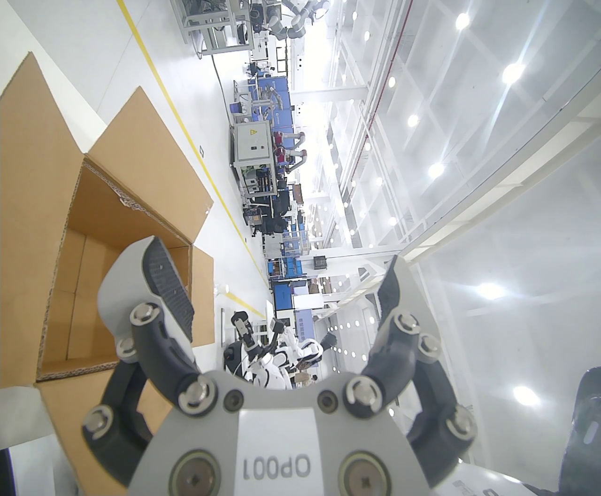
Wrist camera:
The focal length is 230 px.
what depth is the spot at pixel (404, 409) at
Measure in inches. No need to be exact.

Looks like 208 in.

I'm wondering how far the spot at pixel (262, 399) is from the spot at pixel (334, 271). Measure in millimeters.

Somewhere around 6686 mm.

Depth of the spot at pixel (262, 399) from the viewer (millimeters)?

That's 66 mm.

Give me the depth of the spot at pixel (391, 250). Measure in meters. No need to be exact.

The depth is 5.91 m.

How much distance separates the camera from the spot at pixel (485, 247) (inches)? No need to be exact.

Roughly 141 in.

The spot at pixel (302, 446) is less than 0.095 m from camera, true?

yes

